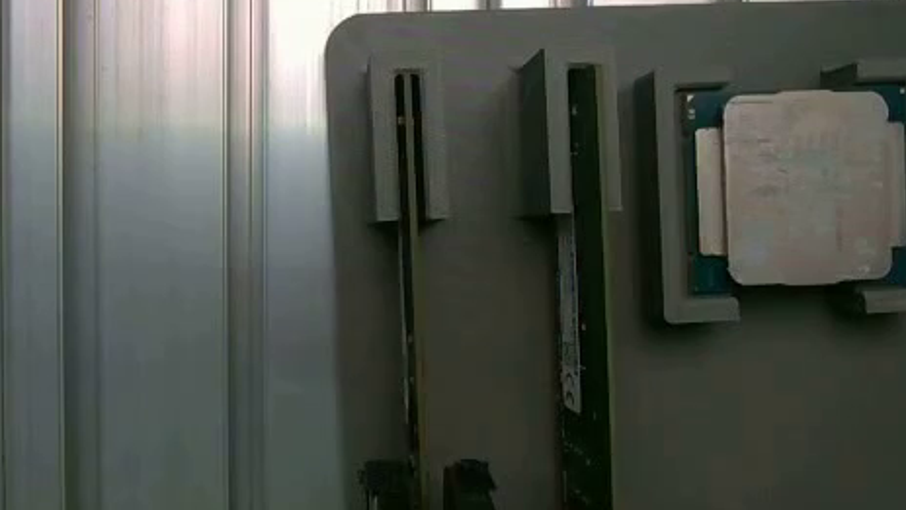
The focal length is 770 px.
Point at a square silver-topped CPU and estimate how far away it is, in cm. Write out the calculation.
Position in the image: (807, 188)
Opposite edges: (809, 90), (816, 283)
Size in the image = √((816 - 809)² + (283 - 90)²) = 193 px
Actual size ≈ 4.3 cm
Depth = focal length × actual size / size in the image = 770 × 4.3 / 193 = 17.2 cm
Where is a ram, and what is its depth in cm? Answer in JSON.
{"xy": [411, 296], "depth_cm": 16.8}
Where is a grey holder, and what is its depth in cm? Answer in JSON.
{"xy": [485, 354], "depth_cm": 18.1}
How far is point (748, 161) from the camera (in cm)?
17.0
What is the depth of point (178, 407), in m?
0.186
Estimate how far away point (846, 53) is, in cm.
18.5
